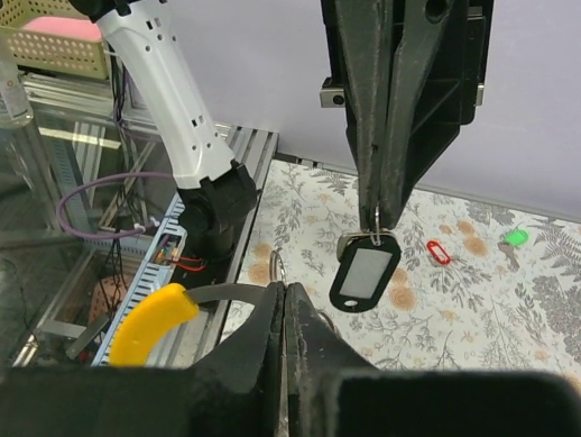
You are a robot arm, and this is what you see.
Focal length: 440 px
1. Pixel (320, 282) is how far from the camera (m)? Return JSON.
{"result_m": 0.62}
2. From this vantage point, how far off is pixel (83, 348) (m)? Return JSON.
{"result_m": 0.51}
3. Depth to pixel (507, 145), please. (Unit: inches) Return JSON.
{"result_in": 31}
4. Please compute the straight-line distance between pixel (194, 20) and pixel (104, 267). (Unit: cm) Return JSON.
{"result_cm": 42}
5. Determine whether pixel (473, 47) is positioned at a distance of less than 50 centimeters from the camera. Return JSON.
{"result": true}
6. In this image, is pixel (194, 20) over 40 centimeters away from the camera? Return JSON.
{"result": true}
